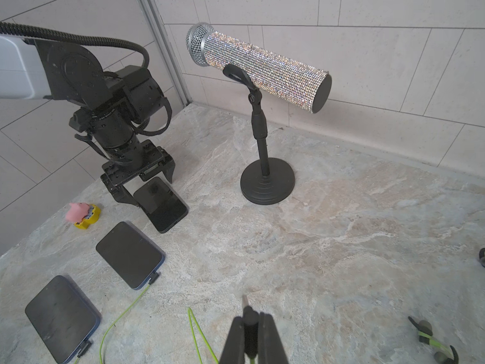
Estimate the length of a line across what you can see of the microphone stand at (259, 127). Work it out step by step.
Actual span ≈ 20.9 cm
Edge pixels: (252, 81), (271, 204)
Span in pixels = √((271 - 252)² + (204 - 81)²) = 124 px
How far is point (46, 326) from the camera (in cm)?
35.7
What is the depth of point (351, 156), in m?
0.465
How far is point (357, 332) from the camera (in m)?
0.282
